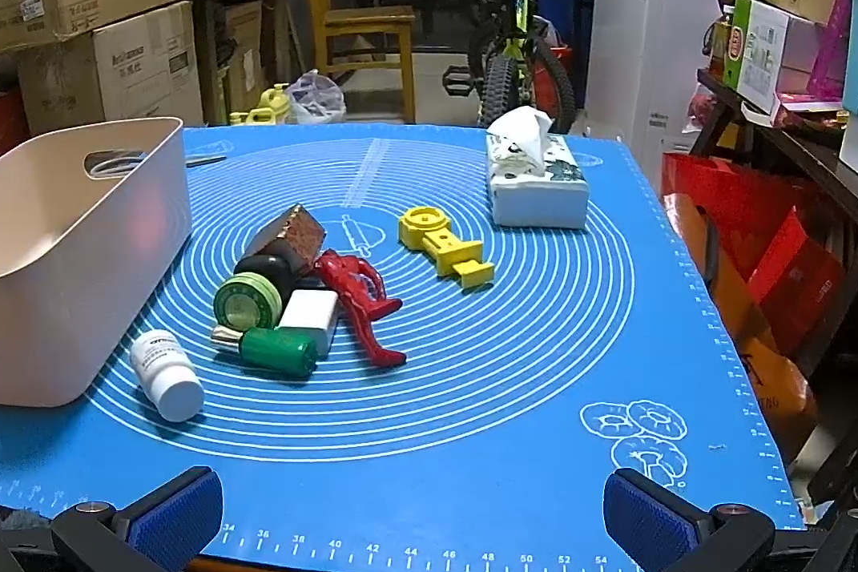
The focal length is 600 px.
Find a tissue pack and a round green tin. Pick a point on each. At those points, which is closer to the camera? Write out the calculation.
Tissue pack: pixel (534, 175), depth ≈ 55.3 cm
Round green tin: pixel (247, 300), depth ≈ 41.5 cm
Compare the depths: 41.5 < 55.3
Answer: round green tin
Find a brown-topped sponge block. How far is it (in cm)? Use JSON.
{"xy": [298, 232], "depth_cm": 46.5}
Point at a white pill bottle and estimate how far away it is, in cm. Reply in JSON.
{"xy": [167, 376], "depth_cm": 35.3}
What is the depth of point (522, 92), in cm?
116.5
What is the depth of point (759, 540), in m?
0.08
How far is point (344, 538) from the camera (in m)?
0.30
